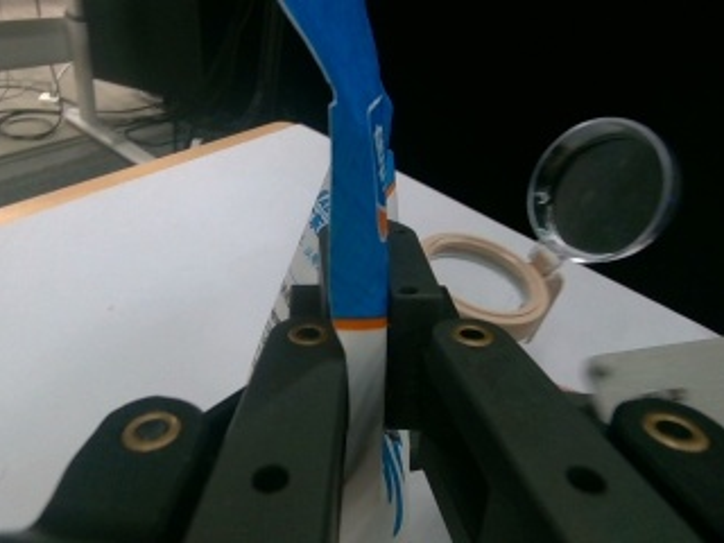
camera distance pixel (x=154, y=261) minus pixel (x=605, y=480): 32 centimetres
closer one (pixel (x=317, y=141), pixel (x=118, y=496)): pixel (x=118, y=496)
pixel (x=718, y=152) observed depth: 90 centimetres
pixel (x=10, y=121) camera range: 169 centimetres
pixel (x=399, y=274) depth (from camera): 9 centimetres
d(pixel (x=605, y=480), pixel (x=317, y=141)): 57 centimetres
